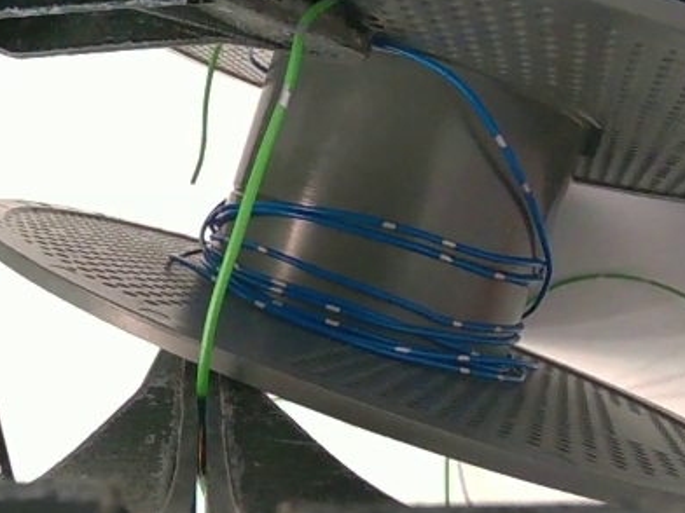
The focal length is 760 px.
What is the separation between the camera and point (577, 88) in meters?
0.154

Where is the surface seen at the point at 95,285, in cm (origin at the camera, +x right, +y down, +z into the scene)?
(-4.3, 0.5, 12.5)

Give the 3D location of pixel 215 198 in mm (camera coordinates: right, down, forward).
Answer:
(-56, -26, 326)

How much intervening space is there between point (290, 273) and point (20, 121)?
0.858 feet

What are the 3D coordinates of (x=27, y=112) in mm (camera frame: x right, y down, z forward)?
(-158, -73, 357)

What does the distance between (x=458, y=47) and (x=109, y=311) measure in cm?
8.4

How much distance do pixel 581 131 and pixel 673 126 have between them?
0.023 metres

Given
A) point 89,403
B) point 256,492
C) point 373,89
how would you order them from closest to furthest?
1. point 256,492
2. point 373,89
3. point 89,403

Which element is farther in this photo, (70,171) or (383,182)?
(70,171)

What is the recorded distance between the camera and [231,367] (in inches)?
4.41

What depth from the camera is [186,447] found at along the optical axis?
86 mm

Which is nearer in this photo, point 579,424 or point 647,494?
point 647,494

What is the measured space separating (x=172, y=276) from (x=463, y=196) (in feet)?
0.208

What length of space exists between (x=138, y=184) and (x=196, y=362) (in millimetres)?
239

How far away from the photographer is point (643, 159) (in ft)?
0.646

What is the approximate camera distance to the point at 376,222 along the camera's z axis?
0.526 ft

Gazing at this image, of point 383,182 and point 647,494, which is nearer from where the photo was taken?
point 647,494

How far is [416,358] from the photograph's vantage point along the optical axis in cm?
15.2

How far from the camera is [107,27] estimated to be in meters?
0.143

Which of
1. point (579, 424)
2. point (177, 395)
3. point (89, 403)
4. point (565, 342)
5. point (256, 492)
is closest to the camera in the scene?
point (256, 492)

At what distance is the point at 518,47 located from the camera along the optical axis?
5.52 inches

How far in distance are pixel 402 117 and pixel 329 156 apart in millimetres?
17

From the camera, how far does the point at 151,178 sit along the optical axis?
336mm
